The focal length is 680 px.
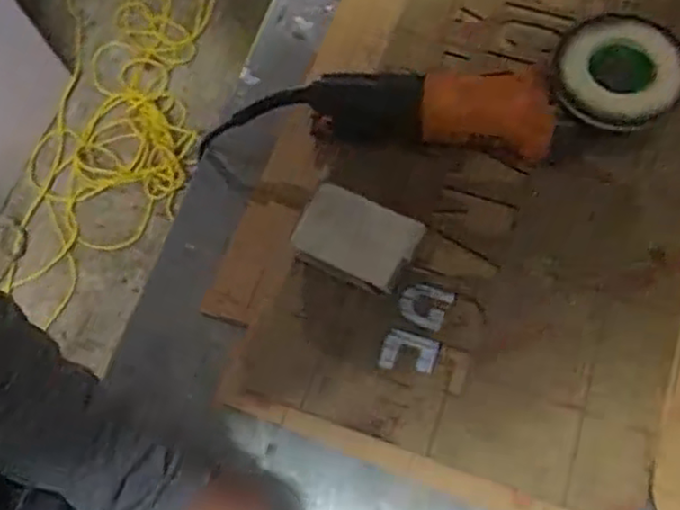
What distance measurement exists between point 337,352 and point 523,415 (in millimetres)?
149

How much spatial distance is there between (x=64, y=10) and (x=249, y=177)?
1.289 m

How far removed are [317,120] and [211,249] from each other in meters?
0.145

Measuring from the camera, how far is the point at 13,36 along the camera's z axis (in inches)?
56.29

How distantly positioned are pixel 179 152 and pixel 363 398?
1074mm

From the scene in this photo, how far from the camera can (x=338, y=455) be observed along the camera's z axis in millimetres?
519

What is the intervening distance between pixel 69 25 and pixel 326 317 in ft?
4.609

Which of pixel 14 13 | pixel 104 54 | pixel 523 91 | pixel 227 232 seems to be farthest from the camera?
pixel 104 54

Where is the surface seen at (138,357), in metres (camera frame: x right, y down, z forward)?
(-0.160, 0.082, 0.549)

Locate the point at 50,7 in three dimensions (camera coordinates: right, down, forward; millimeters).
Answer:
(-688, -589, 1630)

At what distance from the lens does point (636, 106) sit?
19.52 inches

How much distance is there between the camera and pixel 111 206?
1.474 m

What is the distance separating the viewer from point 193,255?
59.5 cm

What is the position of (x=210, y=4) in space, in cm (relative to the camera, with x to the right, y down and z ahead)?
(-30.6, -58.9, 160.5)

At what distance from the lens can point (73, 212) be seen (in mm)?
1483

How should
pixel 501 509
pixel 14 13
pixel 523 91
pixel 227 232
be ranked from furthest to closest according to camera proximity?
pixel 14 13 → pixel 227 232 → pixel 523 91 → pixel 501 509

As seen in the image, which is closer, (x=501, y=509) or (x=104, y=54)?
(x=501, y=509)

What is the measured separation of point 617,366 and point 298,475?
0.257m

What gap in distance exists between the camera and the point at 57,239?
1.476 meters

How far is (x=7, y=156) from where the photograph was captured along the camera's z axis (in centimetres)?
151.0

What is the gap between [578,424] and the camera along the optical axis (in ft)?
1.665

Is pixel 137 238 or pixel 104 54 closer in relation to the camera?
pixel 137 238

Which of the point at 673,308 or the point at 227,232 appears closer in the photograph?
the point at 673,308
